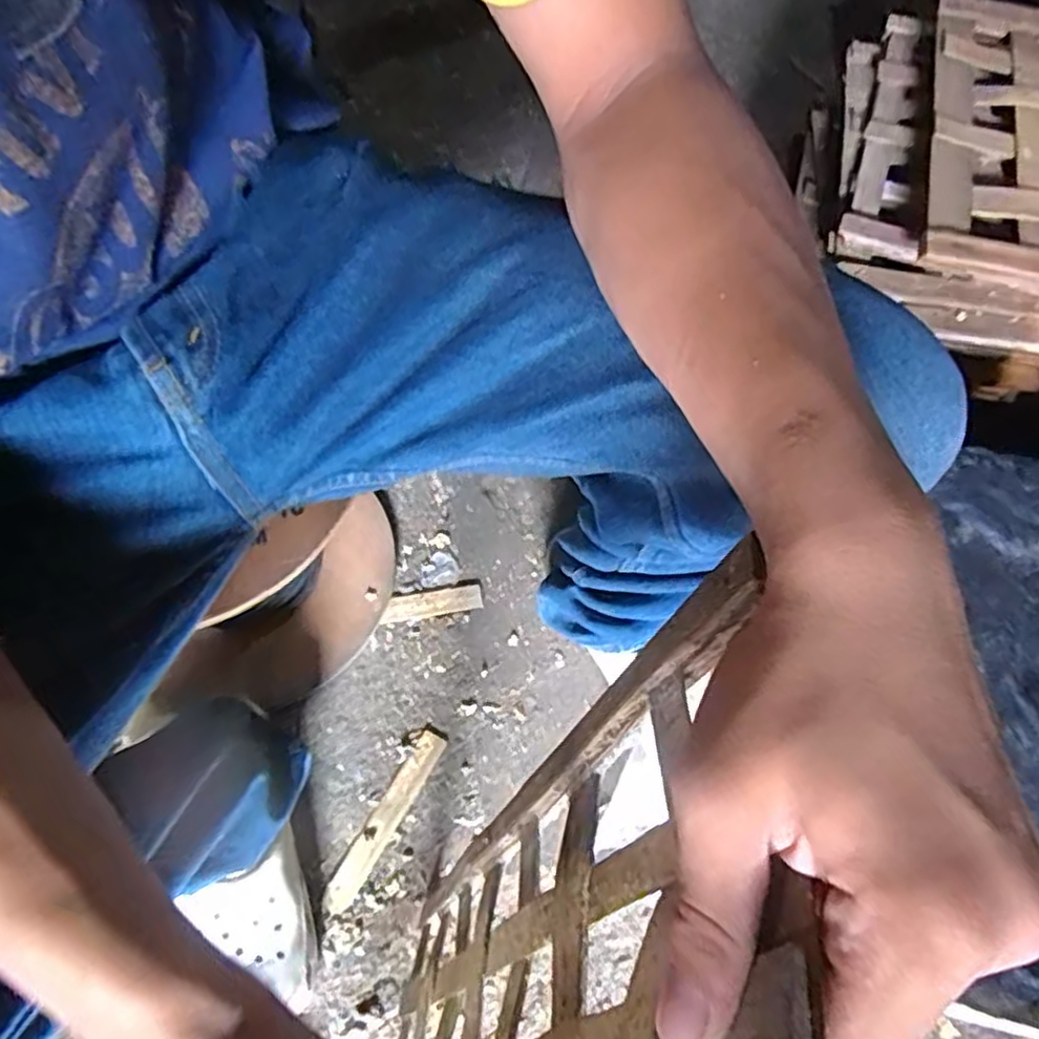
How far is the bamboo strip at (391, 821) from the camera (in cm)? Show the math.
Endpoints: (438, 733), (326, 916)
Physical span ≈ 19.8 cm
Span in the image = √((438 - 326)² + (916 - 733)²) = 215 px
Focal length ≈ 730 px
Depth = focal length × physical span / span in the image = 730 × 19.8 / 215 = 67.2 cm
